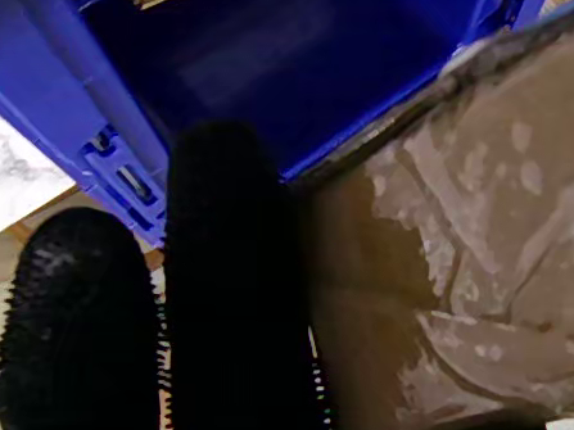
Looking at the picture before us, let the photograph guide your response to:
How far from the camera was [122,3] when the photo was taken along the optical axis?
388mm

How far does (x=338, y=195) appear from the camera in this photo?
0.100m

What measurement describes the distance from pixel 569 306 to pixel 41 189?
0.472 metres

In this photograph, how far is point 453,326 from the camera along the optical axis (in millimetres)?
88

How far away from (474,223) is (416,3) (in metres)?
0.314

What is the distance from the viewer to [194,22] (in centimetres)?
38.4

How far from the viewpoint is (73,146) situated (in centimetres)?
18.8

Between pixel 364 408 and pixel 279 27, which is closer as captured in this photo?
pixel 364 408

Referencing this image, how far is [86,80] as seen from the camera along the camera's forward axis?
177mm

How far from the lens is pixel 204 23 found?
0.384 metres

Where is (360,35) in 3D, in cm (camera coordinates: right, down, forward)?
(4.0, -9.5, 37.9)

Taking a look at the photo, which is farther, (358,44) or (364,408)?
(358,44)

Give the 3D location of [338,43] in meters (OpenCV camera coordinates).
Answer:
(0.029, -0.090, 0.379)

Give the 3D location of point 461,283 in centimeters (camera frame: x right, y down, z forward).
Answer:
(2.2, 0.9, 8.6)

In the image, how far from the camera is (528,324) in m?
0.080

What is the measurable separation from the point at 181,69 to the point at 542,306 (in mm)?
320

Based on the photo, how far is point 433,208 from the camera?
0.089 meters

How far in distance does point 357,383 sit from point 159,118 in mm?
285

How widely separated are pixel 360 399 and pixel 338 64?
0.295 meters

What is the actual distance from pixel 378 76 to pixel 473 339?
0.988 ft
